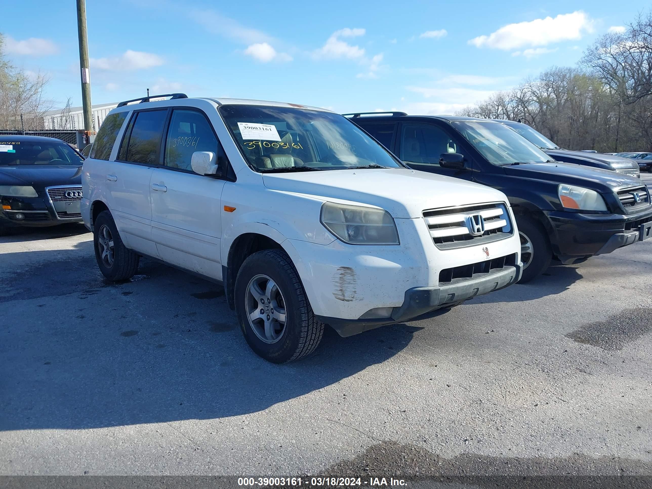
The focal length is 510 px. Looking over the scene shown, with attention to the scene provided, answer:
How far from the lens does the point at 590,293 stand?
551 centimetres

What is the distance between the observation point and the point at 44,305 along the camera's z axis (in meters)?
5.00

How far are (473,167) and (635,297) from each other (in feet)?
7.35

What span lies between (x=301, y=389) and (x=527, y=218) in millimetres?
3540

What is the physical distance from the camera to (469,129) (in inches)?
259

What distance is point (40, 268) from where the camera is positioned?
6434 millimetres

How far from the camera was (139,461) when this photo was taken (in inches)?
102

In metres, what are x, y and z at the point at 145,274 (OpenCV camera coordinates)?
(-2.20, 0.36, 6.24)

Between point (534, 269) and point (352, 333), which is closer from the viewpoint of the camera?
point (352, 333)

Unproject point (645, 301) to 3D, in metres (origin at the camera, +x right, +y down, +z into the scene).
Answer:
(3.27, 0.58, 5.23)

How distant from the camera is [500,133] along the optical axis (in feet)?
22.8

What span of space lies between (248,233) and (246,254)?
0.28 metres

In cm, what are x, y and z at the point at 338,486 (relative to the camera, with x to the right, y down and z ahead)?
(6, 115, 242)

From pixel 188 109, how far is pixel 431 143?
3311mm

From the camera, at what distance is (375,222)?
10.5 ft

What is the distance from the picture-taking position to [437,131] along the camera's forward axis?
6.61 metres

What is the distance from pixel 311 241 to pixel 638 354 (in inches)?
108

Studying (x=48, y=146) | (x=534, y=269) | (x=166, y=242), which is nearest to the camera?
(x=166, y=242)

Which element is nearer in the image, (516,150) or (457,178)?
(457,178)

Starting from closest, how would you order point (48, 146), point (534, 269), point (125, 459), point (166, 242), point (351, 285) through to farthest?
1. point (125, 459)
2. point (351, 285)
3. point (166, 242)
4. point (534, 269)
5. point (48, 146)

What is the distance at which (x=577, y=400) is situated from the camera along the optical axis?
10.6 ft

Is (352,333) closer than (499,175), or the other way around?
(352,333)

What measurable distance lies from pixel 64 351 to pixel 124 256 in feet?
5.90
